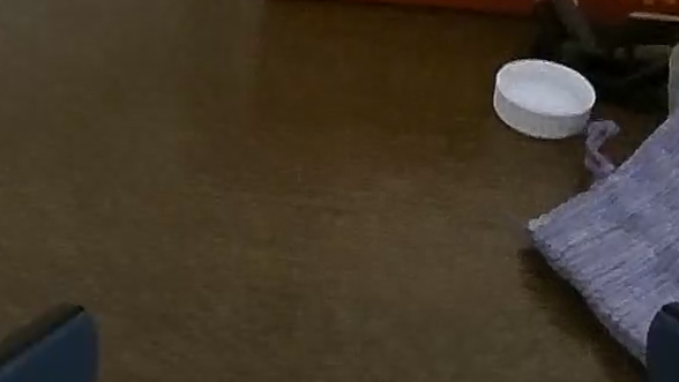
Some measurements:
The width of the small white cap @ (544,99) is 29 mm.
